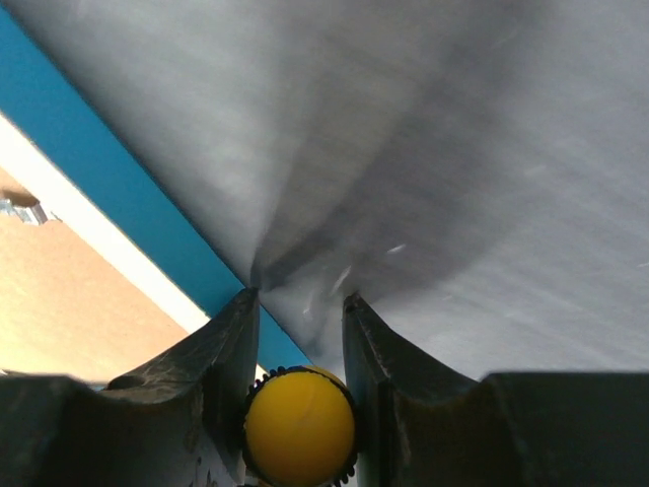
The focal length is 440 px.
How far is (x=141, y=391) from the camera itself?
0.066 m

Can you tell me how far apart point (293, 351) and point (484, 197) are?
0.316 ft

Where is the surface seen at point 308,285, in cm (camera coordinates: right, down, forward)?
(-0.5, 1.4, 14.5)

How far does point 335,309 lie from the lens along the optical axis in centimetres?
15.3

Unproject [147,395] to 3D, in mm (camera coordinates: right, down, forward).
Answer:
(-26, 22, 63)

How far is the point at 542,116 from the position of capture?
0.086m

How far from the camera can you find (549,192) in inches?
3.93

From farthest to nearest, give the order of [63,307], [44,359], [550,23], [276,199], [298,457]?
[44,359]
[63,307]
[276,199]
[298,457]
[550,23]

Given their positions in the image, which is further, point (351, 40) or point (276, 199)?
point (276, 199)

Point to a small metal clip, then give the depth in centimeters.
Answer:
[16, 208], 13.0 centimeters

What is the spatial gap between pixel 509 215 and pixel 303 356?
0.098 metres

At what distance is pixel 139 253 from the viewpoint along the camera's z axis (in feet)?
0.393

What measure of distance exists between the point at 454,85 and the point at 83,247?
122 millimetres

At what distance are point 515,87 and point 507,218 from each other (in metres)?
0.035

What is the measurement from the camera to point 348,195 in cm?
11.1

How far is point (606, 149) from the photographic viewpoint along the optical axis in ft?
0.294

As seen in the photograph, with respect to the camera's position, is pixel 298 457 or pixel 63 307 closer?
pixel 298 457

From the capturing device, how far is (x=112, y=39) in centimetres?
8.9
